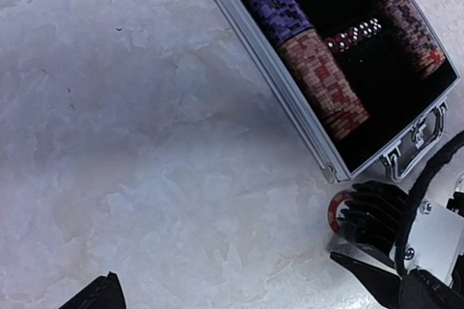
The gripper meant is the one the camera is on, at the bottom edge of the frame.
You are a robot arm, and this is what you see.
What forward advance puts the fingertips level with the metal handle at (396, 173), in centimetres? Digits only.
18.2
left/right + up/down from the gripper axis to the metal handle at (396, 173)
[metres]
right: 0.127, then down: 0.079
